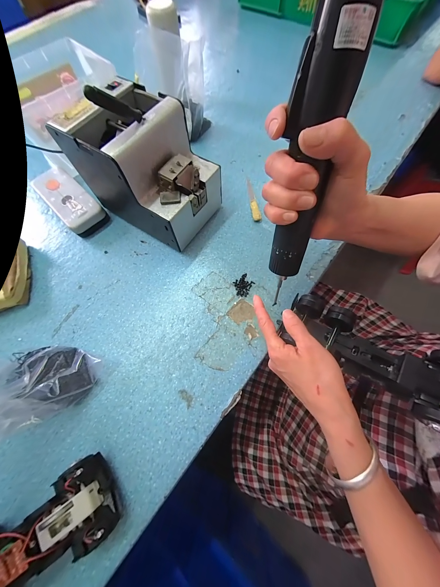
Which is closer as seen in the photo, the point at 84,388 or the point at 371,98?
the point at 84,388

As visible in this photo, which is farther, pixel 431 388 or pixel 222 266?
pixel 222 266

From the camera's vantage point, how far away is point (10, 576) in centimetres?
17.1

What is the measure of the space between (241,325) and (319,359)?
0.115m

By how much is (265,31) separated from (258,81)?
0.297 metres

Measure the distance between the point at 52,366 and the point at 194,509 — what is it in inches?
20.73

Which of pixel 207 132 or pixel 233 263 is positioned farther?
pixel 207 132

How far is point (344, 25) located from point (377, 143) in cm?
43.3

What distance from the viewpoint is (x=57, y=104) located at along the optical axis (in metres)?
0.328

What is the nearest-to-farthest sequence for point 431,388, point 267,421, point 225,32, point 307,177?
point 307,177
point 431,388
point 267,421
point 225,32

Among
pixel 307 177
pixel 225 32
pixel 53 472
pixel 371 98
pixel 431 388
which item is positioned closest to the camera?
pixel 307 177

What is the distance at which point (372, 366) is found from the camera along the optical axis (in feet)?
0.765

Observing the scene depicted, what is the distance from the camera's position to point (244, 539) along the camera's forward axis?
22.58 inches

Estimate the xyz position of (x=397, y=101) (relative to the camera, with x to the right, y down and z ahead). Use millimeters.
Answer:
(411, -445, 473)

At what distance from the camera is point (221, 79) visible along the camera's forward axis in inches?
20.84

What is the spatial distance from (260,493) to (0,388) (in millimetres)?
445

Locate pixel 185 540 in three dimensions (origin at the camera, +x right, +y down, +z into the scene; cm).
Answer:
(-7.2, 51.7, 42.7)

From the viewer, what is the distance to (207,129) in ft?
1.505

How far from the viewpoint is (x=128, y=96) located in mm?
285

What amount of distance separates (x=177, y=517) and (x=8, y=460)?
0.397 m

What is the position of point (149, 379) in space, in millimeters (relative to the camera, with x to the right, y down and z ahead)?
(-96, 116, 277)

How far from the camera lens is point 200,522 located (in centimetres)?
48.9

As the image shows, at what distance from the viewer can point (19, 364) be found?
0.831ft
